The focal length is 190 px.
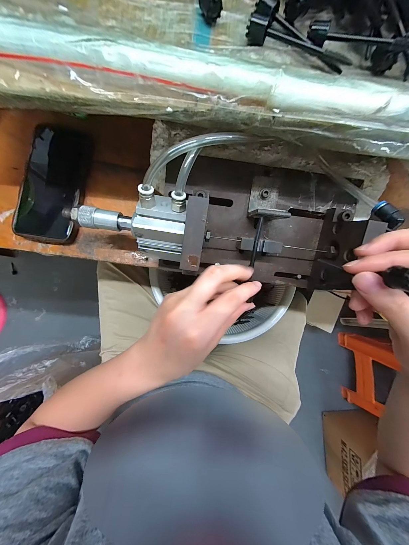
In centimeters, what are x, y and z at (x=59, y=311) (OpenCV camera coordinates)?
(-76.7, 20.8, 100.3)

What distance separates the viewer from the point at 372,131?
0.520 feet

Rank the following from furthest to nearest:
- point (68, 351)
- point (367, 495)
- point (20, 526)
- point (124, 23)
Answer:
1. point (68, 351)
2. point (367, 495)
3. point (124, 23)
4. point (20, 526)

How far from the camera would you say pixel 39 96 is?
0.153 metres

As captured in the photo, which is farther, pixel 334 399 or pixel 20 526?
pixel 334 399

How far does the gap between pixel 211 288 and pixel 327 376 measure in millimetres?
1233

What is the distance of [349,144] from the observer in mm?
168

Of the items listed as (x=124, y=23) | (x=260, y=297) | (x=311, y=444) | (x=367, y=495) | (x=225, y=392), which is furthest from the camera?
(x=311, y=444)

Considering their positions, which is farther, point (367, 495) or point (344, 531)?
point (367, 495)

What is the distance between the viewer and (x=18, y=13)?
0.143 meters

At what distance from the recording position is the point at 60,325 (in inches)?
40.21

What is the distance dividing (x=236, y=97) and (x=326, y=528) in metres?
0.354

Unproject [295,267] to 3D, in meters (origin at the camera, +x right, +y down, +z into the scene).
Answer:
(0.125, -0.007, 0.263)

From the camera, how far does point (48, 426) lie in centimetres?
21.0

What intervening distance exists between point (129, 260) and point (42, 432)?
0.213m

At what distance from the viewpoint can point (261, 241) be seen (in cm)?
22.7

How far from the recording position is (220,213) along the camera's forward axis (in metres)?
0.246

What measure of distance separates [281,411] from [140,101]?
1.699 ft

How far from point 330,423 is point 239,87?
4.422 ft

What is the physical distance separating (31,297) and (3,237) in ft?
2.923

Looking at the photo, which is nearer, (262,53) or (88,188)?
(262,53)

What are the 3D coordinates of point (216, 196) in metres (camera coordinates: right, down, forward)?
(0.015, -0.097, 0.242)

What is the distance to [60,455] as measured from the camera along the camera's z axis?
0.596ft
